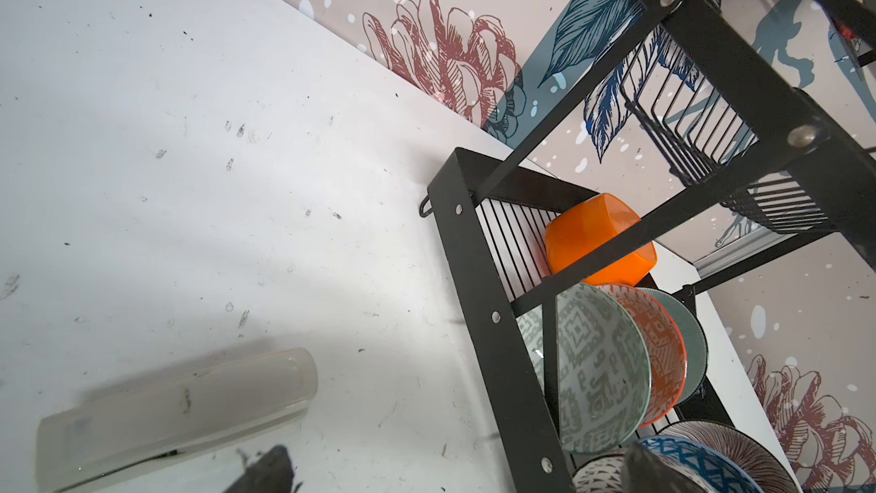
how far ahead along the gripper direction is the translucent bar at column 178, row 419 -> 4.3 cm
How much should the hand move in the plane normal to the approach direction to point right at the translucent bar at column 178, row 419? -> 11.6 cm to the left / 3.4 cm down
